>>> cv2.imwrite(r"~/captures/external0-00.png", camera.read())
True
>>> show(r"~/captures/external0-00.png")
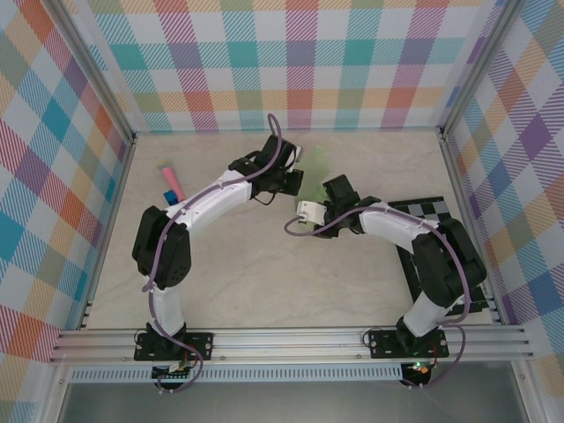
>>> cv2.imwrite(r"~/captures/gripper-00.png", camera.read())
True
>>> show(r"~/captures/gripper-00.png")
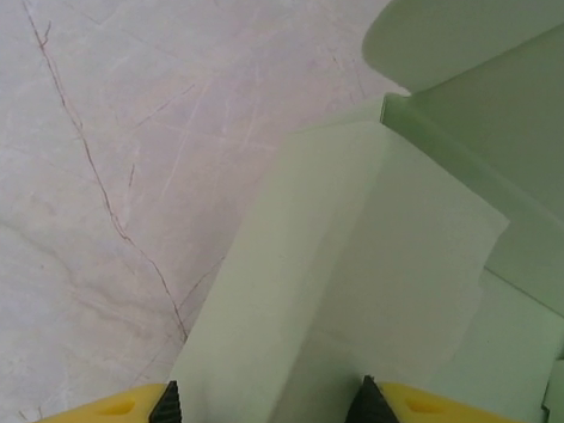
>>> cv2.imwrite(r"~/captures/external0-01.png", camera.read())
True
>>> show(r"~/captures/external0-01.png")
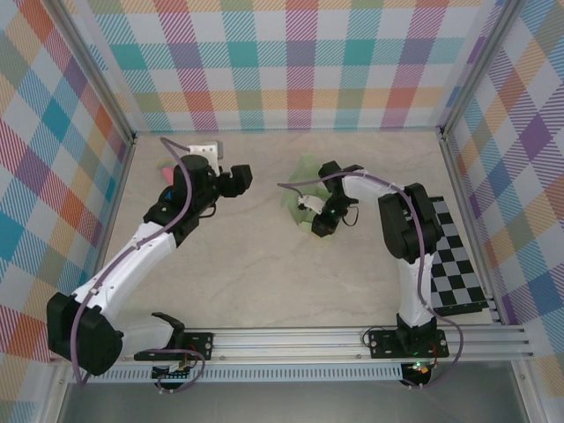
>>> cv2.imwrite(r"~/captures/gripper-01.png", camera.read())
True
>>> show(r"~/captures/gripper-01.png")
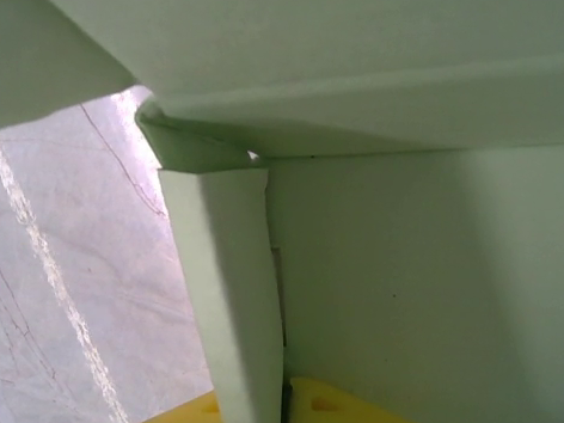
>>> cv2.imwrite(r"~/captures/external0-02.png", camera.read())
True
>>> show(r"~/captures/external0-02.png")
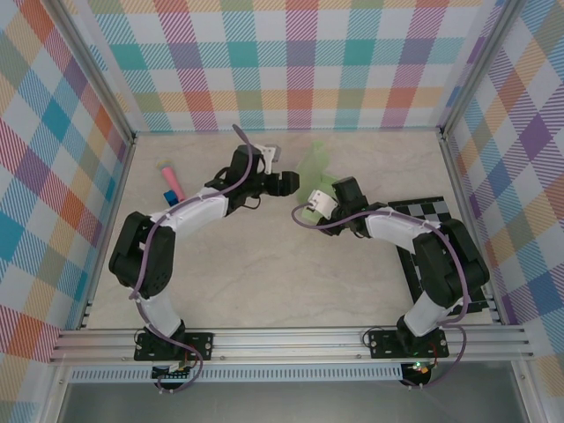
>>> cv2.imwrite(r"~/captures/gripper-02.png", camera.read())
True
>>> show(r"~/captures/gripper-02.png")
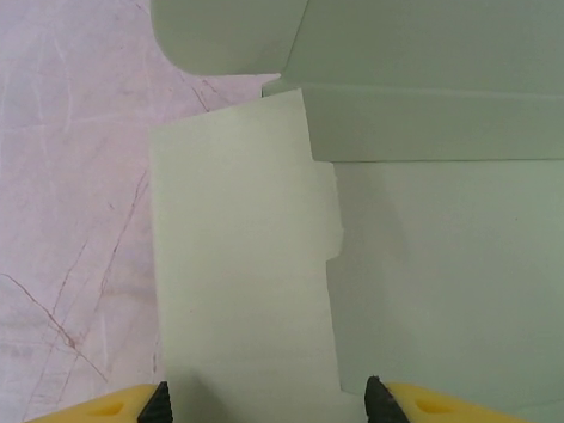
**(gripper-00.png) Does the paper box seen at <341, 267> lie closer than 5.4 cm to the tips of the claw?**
yes

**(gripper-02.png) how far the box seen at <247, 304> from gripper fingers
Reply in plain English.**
approx 2.1 cm

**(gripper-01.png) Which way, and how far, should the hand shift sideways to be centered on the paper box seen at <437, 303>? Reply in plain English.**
2.8 cm to the right, more or less.

